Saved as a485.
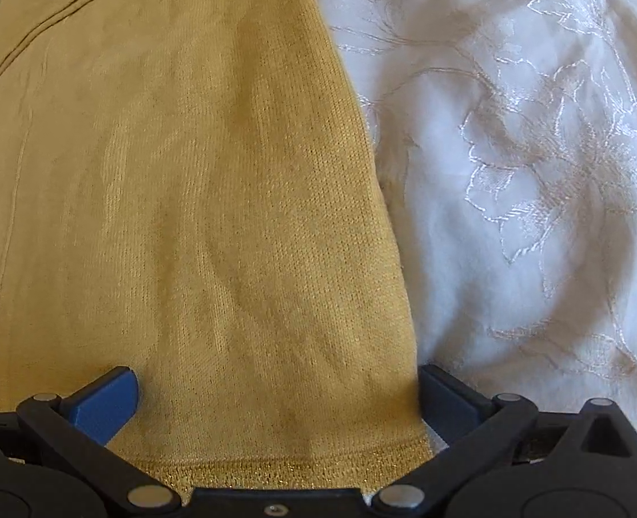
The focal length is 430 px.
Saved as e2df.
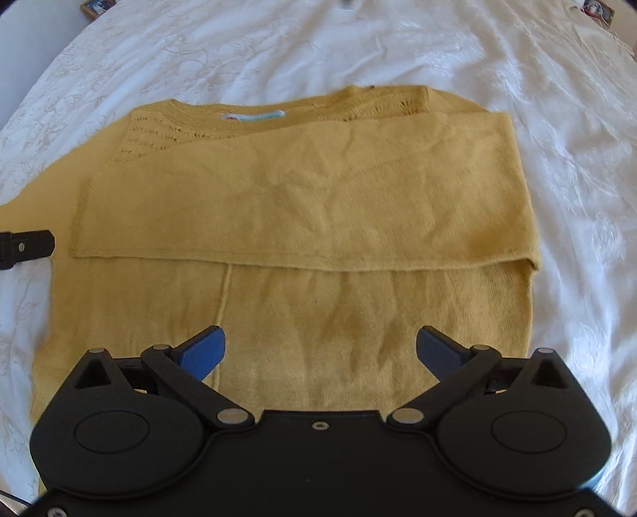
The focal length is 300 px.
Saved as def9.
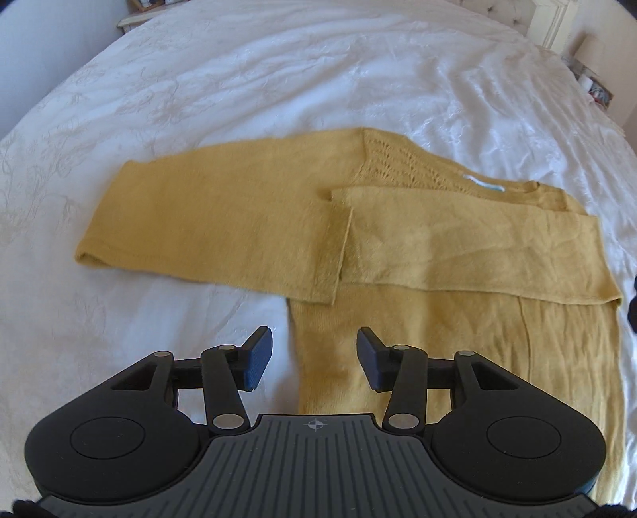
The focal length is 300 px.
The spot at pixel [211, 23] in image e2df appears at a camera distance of 31.6 centimeters.
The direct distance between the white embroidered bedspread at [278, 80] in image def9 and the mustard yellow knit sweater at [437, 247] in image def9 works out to 29.2 centimeters.
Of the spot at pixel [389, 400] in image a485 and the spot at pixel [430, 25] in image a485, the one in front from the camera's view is the spot at pixel [389, 400] in image a485.
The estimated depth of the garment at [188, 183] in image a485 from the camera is 14.8 centimeters.
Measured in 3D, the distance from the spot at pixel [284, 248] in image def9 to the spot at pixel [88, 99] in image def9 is 39.3 centimeters.
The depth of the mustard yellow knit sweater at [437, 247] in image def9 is 23.7 centimeters.
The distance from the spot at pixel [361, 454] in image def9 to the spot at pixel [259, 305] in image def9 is 15.7 centimeters.
